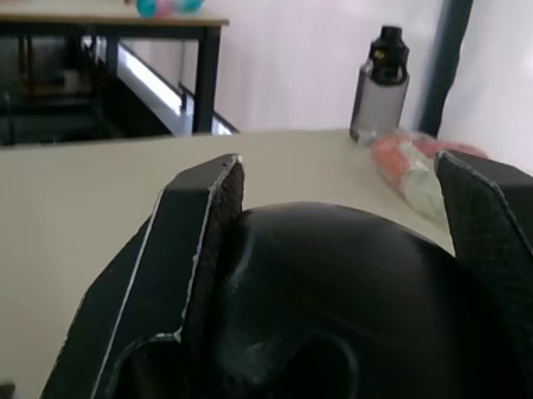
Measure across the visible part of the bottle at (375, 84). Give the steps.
True span ~ 8.7 cm
Opposite edges: (358, 82), (407, 90)
Apparent span = sqrt((407 - 358)**2 + (90 - 82)**2) = 50 px
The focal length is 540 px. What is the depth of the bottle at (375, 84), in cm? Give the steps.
Depth = focal length * true span / apparent span = 540 * 8.7 / 50 = 94.0 cm
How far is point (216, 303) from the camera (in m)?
0.07
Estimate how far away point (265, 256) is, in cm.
7.2
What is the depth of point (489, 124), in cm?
104.7
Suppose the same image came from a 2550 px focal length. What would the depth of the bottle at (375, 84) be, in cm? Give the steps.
Depth = focal length * true span / apparent span = 2550 * 8.7 / 50 = 443.7 cm
